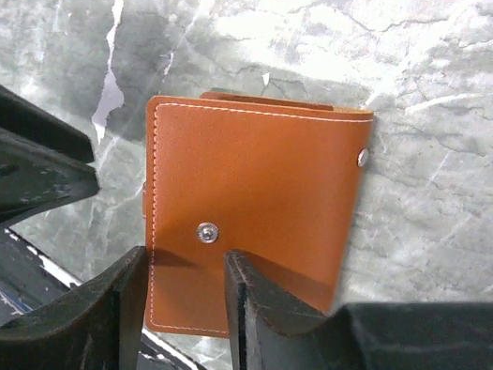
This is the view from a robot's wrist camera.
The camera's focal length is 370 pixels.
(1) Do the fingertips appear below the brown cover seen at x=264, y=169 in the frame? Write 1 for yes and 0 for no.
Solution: 1
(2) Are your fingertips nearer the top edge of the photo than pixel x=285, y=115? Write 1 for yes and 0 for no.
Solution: 0
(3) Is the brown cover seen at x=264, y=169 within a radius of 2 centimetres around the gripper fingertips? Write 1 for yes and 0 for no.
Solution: 0
